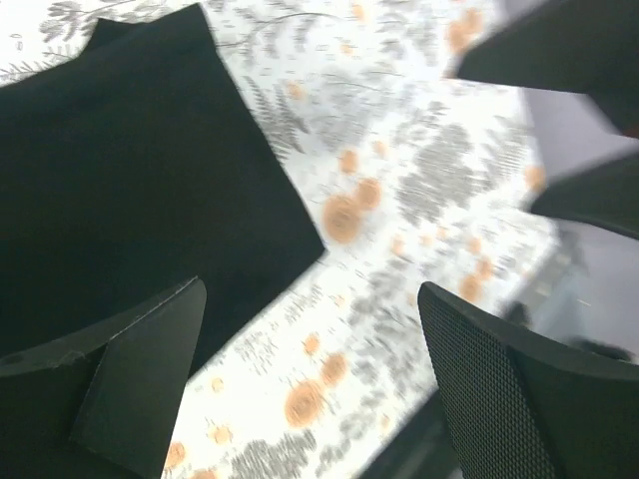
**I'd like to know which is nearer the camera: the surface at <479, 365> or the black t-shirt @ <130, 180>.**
the surface at <479, 365>

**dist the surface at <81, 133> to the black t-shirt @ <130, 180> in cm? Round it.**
about 4cm

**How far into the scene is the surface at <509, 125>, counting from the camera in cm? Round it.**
about 53cm

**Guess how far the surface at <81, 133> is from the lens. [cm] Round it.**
about 25cm

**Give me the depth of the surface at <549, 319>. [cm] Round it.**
about 61cm

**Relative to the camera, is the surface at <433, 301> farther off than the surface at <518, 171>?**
nope

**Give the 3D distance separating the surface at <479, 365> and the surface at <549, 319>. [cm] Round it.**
about 61cm

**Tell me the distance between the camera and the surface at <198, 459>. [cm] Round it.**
about 30cm

